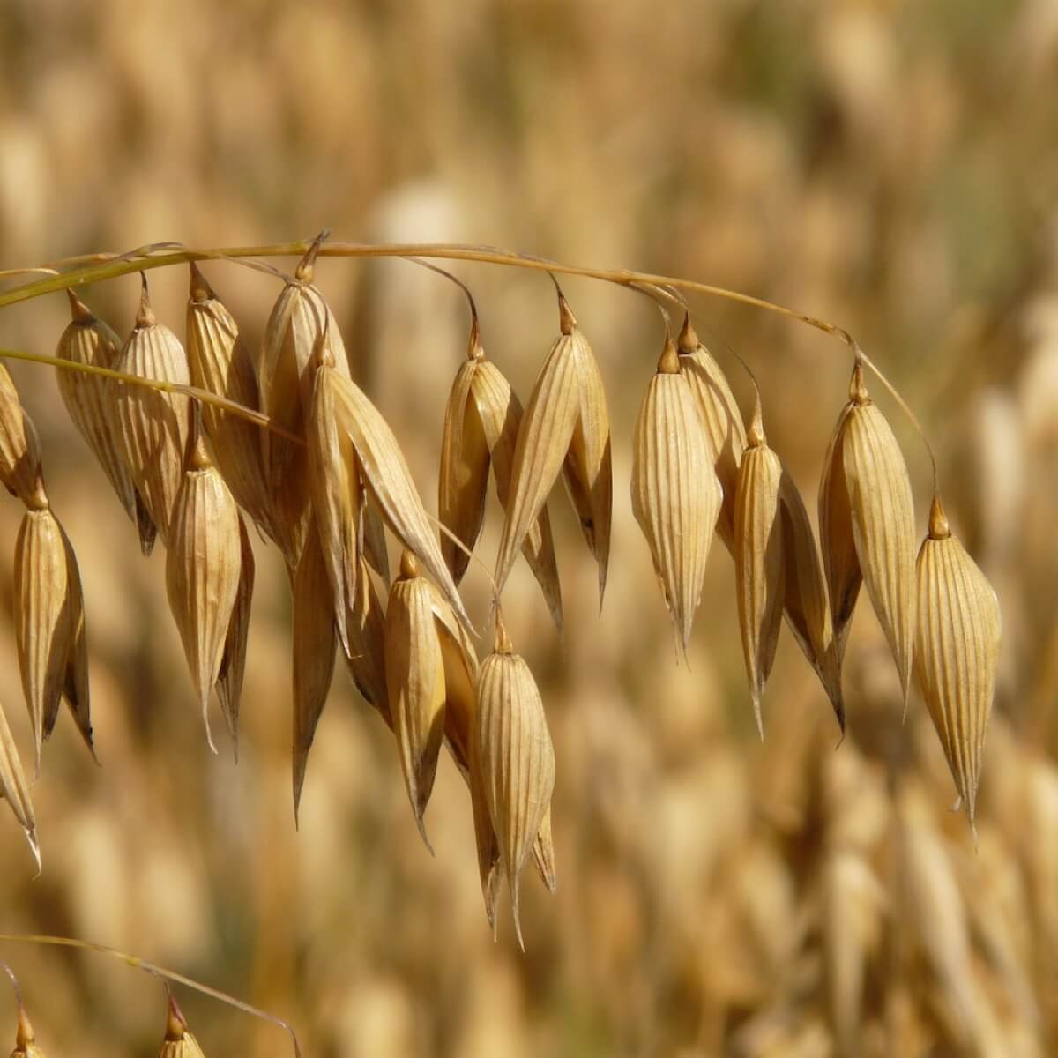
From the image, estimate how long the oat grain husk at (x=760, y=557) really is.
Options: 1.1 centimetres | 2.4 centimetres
2.4 centimetres
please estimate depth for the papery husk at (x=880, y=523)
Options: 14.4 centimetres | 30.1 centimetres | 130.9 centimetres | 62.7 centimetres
14.4 centimetres
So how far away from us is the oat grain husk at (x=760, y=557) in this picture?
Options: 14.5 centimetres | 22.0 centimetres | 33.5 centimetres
14.5 centimetres
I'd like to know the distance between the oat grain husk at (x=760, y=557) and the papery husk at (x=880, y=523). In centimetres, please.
0.9 centimetres.
